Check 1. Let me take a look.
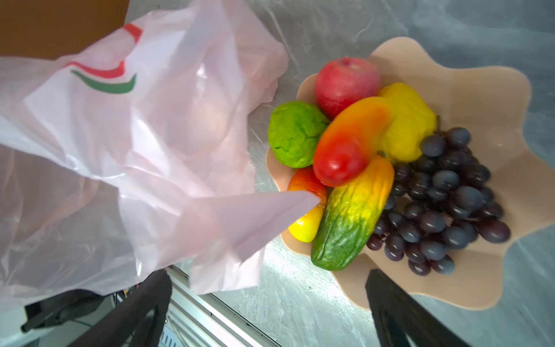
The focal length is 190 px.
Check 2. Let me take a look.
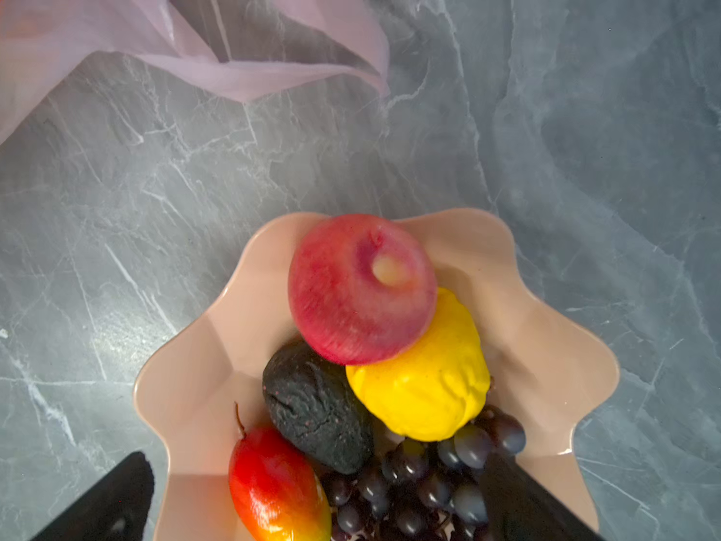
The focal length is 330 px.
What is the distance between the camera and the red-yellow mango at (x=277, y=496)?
17.1 centimetres
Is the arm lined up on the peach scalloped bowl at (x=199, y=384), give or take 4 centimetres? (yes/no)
no
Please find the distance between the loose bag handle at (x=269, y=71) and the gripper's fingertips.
20.3 centimetres
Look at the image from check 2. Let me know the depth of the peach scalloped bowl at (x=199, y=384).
17.9 centimetres
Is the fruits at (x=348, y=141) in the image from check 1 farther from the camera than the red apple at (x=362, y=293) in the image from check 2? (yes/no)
yes
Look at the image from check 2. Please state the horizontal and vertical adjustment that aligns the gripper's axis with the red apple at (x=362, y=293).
right: 1.7 centimetres, up: 3.0 centimetres
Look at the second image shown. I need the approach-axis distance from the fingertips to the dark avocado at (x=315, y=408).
6.6 centimetres
